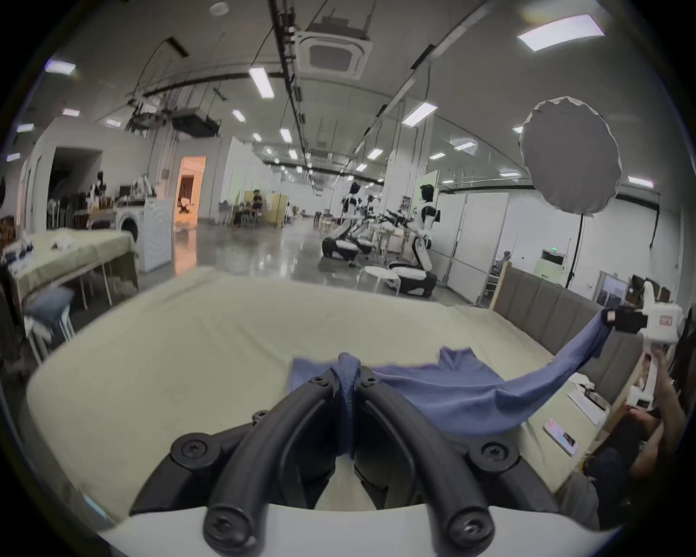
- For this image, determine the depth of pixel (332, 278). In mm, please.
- Around 2937 millimeters.
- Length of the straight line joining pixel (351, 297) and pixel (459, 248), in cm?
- Around 308.6 centimeters.
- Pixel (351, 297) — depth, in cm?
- Around 101.8 centimeters.
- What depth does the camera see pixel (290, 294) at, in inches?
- Around 35.5 inches.
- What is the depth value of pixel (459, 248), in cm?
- Around 330.5 centimeters.
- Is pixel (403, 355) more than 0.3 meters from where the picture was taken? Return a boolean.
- True
